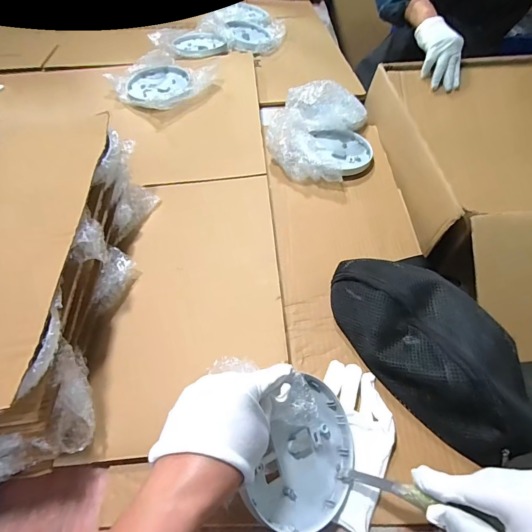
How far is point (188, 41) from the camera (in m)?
0.875
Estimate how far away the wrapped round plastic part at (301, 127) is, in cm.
66.2
